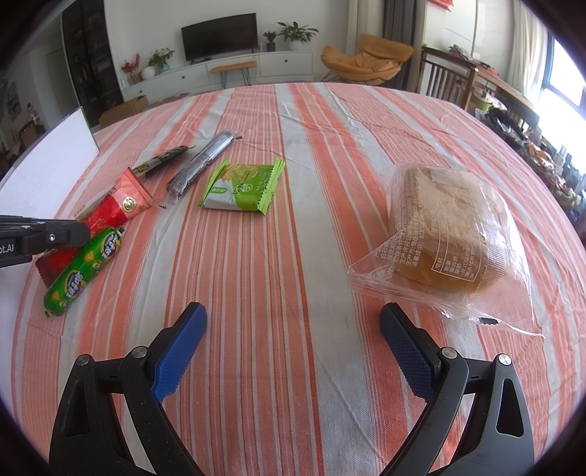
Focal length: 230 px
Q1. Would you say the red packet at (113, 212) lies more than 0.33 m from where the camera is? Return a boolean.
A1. False

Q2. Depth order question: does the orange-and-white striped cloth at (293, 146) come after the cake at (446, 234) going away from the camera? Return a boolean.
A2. True

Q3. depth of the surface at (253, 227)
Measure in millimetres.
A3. About 155 mm from the camera.

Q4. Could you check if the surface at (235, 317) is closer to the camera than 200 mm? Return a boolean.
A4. True

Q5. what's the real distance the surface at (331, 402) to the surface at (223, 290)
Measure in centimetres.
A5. Around 8.6 cm.

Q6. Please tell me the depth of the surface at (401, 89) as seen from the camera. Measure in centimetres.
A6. It's 180.2 cm away.

